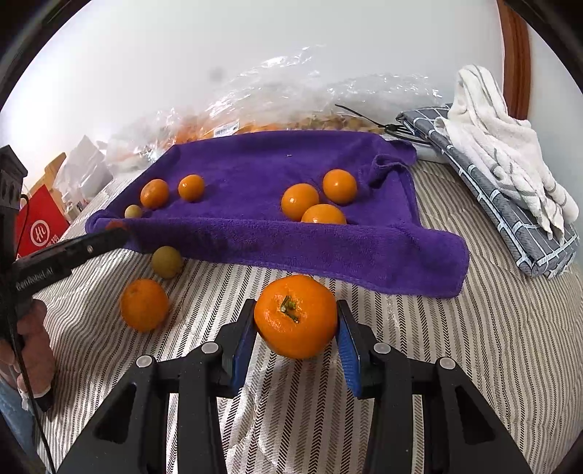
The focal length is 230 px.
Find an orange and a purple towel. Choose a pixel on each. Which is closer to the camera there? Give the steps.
Orange: pixel (296, 316), depth ≈ 9.5 cm
Purple towel: pixel (383, 251), depth ≈ 13.4 cm
Compare the depths: 9.5 < 13.4
Answer: orange
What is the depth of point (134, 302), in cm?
12.1
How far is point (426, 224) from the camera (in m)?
0.189
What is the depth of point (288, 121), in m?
0.338
